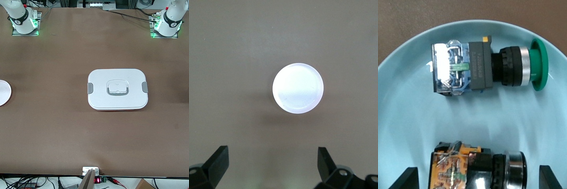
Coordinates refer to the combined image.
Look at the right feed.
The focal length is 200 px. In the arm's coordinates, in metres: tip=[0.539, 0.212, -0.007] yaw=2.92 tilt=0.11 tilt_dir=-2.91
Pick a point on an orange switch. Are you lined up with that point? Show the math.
Orange switch: pixel (475, 176)
Spot straight below the gripper: (480, 170)
Gap right in the image: about -0.003 m
Gap up in the image: about 0.006 m (measured in the arm's xy plane; from this camera angle, the point appears below the landing spot)
Image right, in the arm's axes = (cos(yaw), sin(yaw)) = (cos(2.92), sin(2.92)) = (-0.976, 0.220)
Image up, in the arm's axes = (-sin(yaw), cos(yaw)) = (-0.220, -0.976)
Move = gap right * image right + gap up * image up = -0.003 * (-0.976, 0.220) + 0.006 * (-0.220, -0.976) = (0.002, -0.007) m
New position = tip + move = (0.539, 0.212) + (0.002, -0.007) = (0.541, 0.205) m
Distance to move = sqrt(0.002^2 + (-0.007)^2) = 0.007 m
Lined up (within 0.02 m)? 0.007 < 0.02, so yes
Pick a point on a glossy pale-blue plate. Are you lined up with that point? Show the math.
Glossy pale-blue plate: pixel (386, 101)
Spot straight below the gripper: (480, 170)
Gap right in the image: about -0.070 m
Gap up in the image: about 0.058 m
Image right, in the arm's axes = (cos(yaw), sin(yaw)) = (cos(2.92), sin(2.92)) = (-0.976, 0.220)
Image up, in the arm's axes = (-sin(yaw), cos(yaw)) = (-0.220, -0.976)
Move = gap right * image right + gap up * image up = -0.070 * (-0.976, 0.220) + 0.058 * (-0.220, -0.976) = (0.056, -0.072) m
New position = tip + move = (0.539, 0.212) + (0.056, -0.072) = (0.595, 0.140) m
Distance to move = sqrt(0.056^2 + (-0.072)^2) = 0.091 m
Lined up (within 0.02 m)? 0.091 >= 0.02, so no
